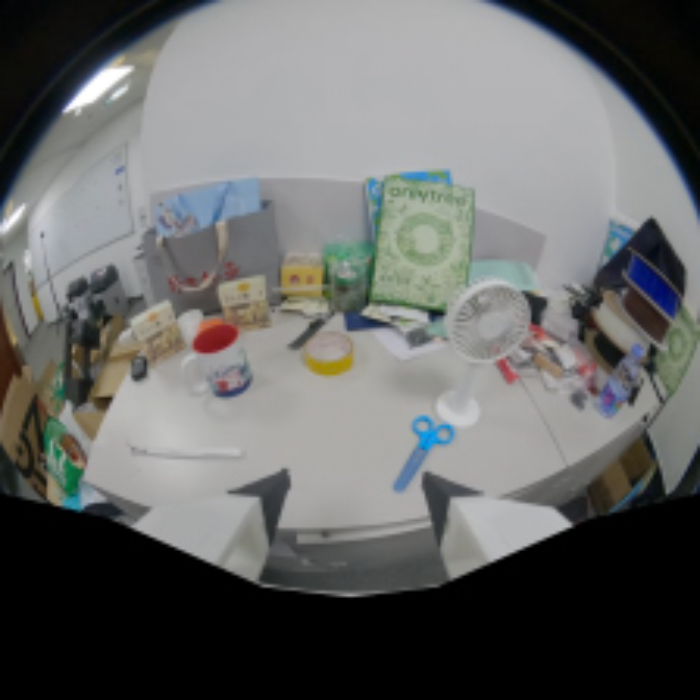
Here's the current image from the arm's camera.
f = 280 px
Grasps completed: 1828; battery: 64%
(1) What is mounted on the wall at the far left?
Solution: A whiteboard
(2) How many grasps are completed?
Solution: 1828 grasps
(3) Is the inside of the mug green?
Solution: No, the inside of the mug is red.
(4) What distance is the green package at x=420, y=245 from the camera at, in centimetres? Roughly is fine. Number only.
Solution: 53
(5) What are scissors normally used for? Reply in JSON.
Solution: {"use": "cutting things such as paper or tape"}
